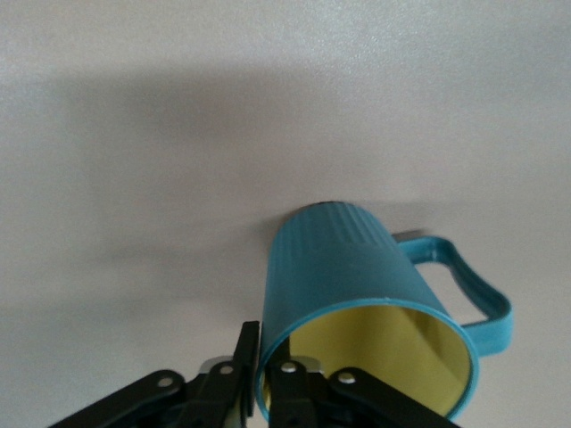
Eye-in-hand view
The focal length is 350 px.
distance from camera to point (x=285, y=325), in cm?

13 cm

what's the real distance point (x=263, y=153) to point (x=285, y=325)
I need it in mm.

94 mm

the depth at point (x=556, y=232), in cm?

21 cm

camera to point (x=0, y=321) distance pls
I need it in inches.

9 in

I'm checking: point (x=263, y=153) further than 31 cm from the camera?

no

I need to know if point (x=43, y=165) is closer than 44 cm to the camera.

yes

